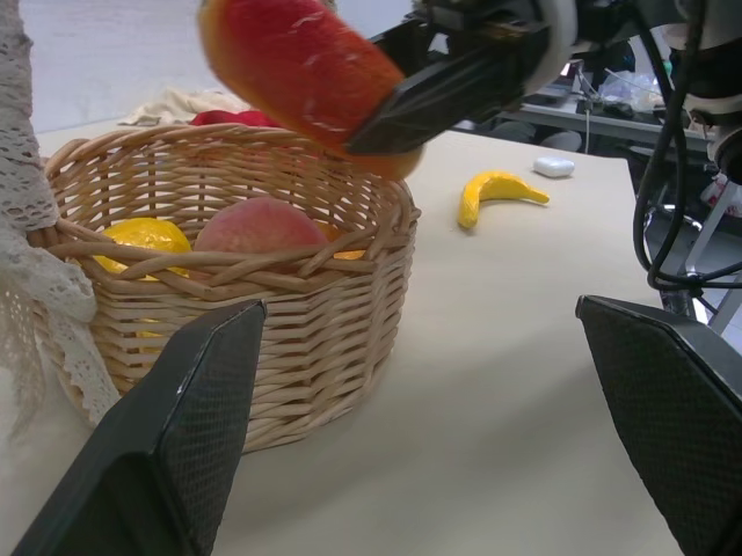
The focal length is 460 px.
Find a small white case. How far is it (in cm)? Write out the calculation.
Location: (552, 167)
Endpoints: (533, 167), (574, 167)
Size in pixels = 574 - 533 = 41 px
True size ≈ 5.8 cm
Distance = focal length · true size / size in pixels = 460 · 5.8 / 41 = 65.1 cm
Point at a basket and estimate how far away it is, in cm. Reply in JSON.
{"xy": [333, 307], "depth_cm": 21.0}
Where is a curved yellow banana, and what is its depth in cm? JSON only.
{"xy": [490, 185], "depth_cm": 52.4}
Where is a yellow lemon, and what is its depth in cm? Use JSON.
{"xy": [137, 232], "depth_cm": 26.4}
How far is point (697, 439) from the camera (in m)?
0.07
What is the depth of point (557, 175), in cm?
68.1
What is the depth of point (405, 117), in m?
0.18
